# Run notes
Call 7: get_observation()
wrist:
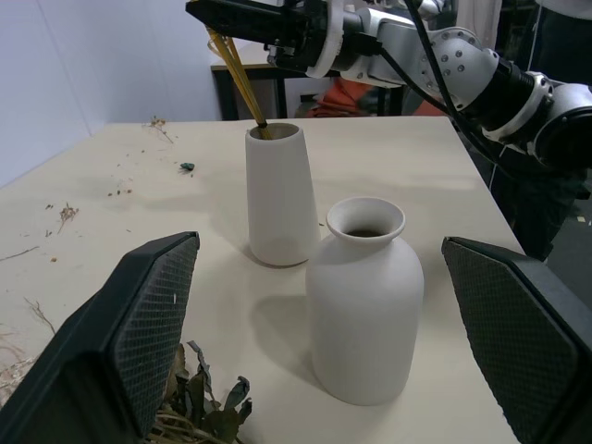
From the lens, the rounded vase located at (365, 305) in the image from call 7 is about twenty-one centimetres away.
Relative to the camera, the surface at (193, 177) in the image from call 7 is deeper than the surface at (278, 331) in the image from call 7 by twenty-seven centimetres.
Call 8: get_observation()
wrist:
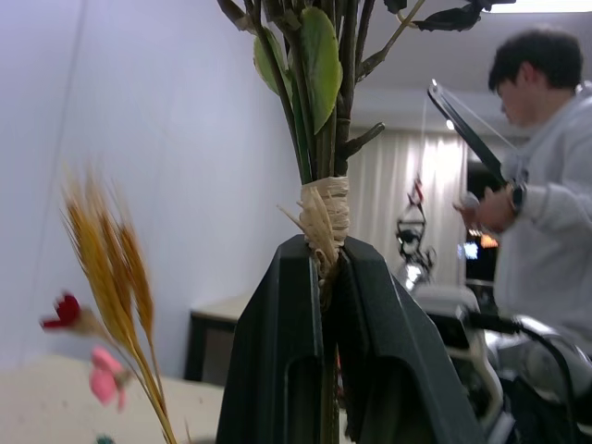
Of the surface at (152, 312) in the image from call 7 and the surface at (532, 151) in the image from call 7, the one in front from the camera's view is the surface at (152, 312) in the image from call 7.
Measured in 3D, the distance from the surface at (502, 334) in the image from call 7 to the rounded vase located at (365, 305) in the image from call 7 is fourteen centimetres.
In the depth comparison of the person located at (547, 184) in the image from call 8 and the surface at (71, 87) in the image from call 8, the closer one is the surface at (71, 87) in the image from call 8.
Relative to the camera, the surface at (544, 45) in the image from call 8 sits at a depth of one hundred four centimetres.
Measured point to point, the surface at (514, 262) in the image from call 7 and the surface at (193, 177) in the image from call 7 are fifty-six centimetres apart.
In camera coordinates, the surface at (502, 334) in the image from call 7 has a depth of seven centimetres.
